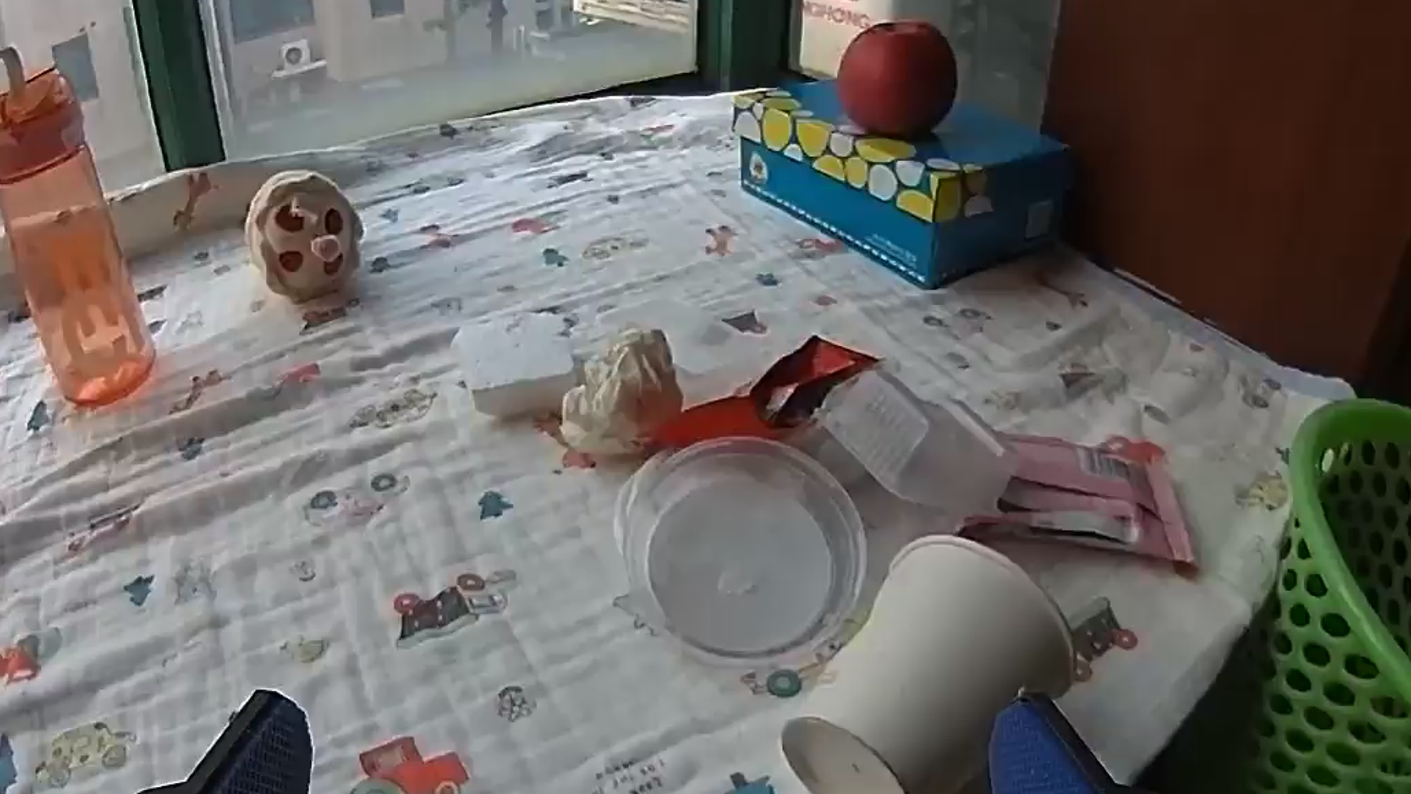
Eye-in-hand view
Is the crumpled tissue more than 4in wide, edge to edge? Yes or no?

No

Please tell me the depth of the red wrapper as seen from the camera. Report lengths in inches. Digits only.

14.2

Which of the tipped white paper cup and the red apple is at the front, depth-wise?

tipped white paper cup

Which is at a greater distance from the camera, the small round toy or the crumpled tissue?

small round toy

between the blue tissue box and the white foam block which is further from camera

blue tissue box

